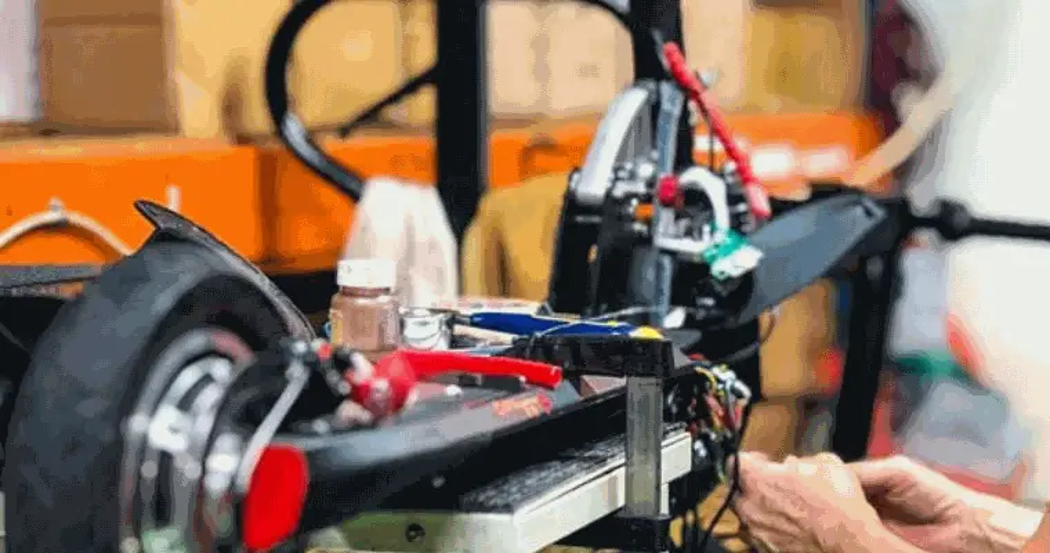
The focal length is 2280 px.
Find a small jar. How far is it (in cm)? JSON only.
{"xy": [366, 307], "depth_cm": 171.8}
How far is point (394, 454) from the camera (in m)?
1.507
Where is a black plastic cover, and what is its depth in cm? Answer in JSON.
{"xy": [227, 253], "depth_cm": 156.3}
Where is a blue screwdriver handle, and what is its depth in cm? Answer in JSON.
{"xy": [542, 325], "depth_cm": 182.0}
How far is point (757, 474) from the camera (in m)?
2.120
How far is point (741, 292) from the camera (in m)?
2.256
